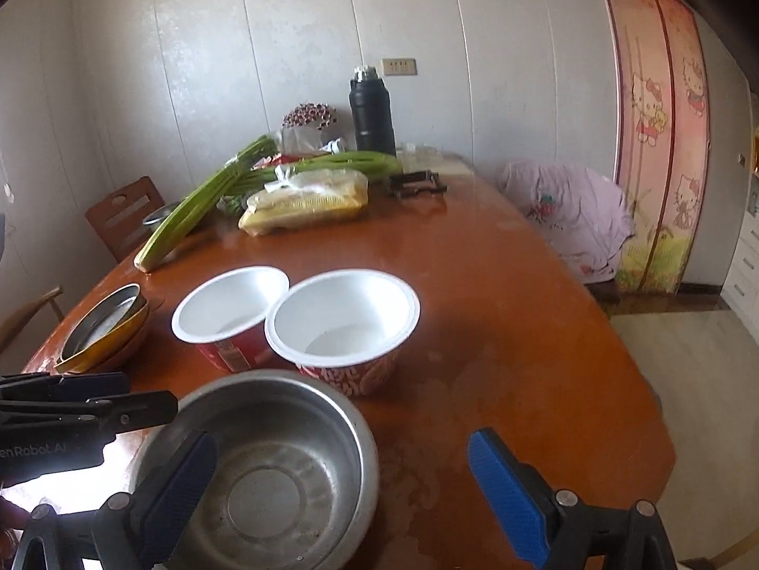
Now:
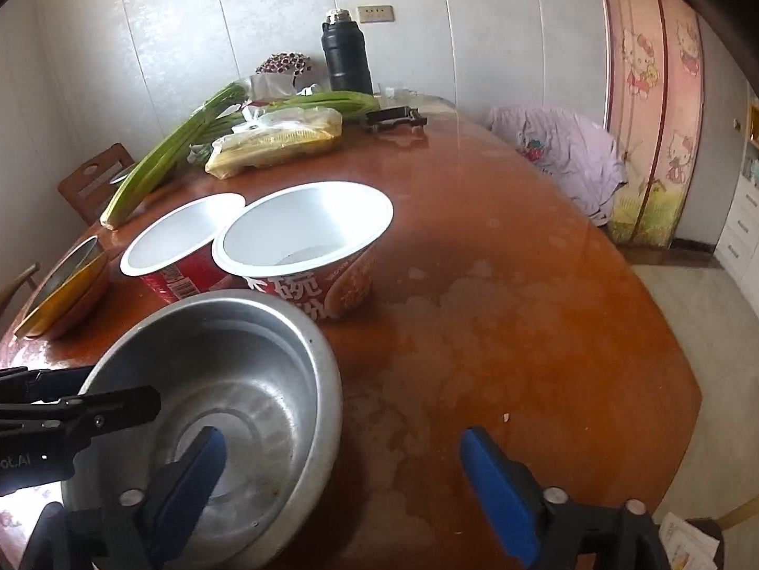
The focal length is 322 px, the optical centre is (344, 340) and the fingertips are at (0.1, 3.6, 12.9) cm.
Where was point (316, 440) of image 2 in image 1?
[362, 493]
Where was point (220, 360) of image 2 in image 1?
[268, 426]
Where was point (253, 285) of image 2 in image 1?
[302, 367]
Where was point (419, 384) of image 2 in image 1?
[433, 453]
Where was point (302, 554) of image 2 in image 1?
out of view
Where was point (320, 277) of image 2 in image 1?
[360, 366]
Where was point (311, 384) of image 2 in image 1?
[351, 450]
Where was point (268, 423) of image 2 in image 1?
[311, 480]
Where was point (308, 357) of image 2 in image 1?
[348, 428]
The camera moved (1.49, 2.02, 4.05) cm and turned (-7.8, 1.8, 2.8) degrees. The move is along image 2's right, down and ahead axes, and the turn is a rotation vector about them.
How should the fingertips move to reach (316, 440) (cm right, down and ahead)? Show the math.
In image 1: (362, 493)
Lens distortion: too large to triangulate
Depth ≈ 9.9 cm
Right of the camera = (x − centre x) × depth / focal length = (316 − 344) × 9.9 / 322 = -0.9 cm
Down from the camera = (y − centre y) × depth / focal length = (440 − 340) × 9.9 / 322 = 3.1 cm
From the fingertips = (right, down, depth) − fingertips = (-0.9, 3.1, 9.9) − (0.1, 3.6, 12.9) = (-1.0, -0.5, -3.0) cm
Would closing now pinch that exact spot? maybe
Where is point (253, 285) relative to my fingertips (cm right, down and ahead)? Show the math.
In image 1: (302, 367)
Lens distortion: too large to triangulate
Depth ≈ 16.8 cm
Right of the camera ≈ -4.9 cm
Down from the camera ≈ -3.0 cm
From the fingertips = (right, down, depth) − fingertips = (-4.9, -3.0, 16.8) − (0.1, 3.6, 12.9) = (-5.0, -6.6, 3.9) cm
Would closing now pinch that exact spot? no
